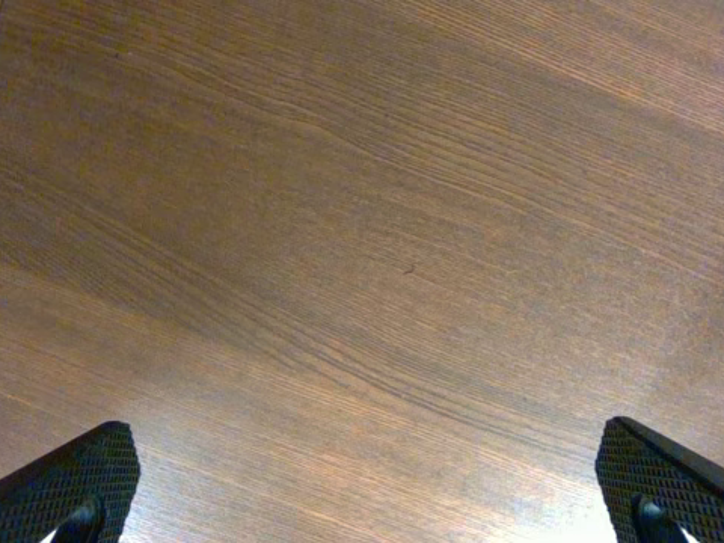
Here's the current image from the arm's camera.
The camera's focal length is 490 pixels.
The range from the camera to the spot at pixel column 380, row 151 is 365 millimeters.
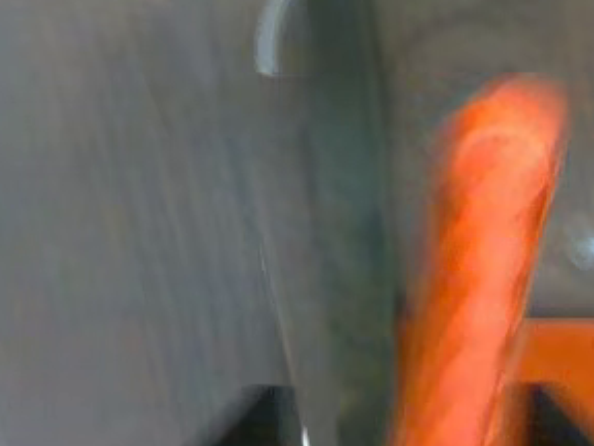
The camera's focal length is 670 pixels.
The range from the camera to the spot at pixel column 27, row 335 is 225 millimeters.
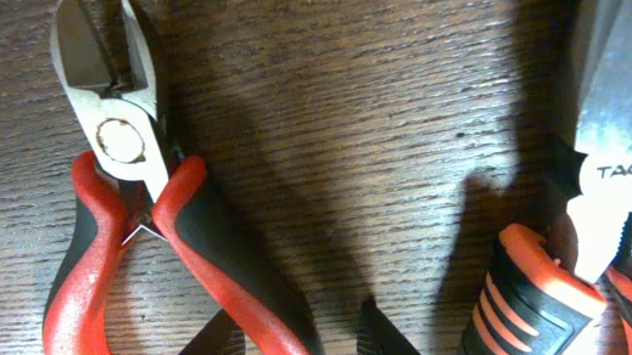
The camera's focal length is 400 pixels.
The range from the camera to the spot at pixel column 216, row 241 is 74 millimeters.
